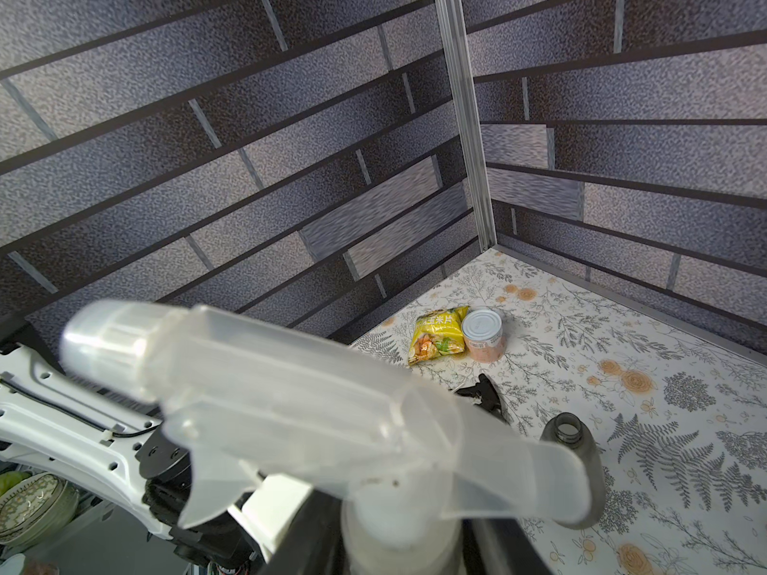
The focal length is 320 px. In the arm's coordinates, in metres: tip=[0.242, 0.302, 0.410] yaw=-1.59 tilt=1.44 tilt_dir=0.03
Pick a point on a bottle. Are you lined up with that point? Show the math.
Bottle: pixel (566, 432)
Where the gripper would land if it went straight down: (402, 473)
Offset right in the picture ≈ 0.104 m
Offset up in the picture ≈ 0.151 m
Picture right, in the arm's axes = (cos(yaw), sin(yaw)) = (cos(-1.59), sin(-1.59)) = (-0.019, -1.000)
Picture up, in the arm's axes = (-sin(yaw), cos(yaw)) = (1.000, -0.019)
Move = offset right × picture right + offset up × picture up = 0.104 × (-0.019, -1.000) + 0.151 × (1.000, -0.019) = (0.149, -0.107) m
New position = tip + move = (0.242, 0.302) + (0.149, -0.107) = (0.391, 0.195) m
Distance to move = √(0.149² + (-0.107)²) = 0.183 m
Lined up (within 0.02 m)? 0.183 ≥ 0.02, so no
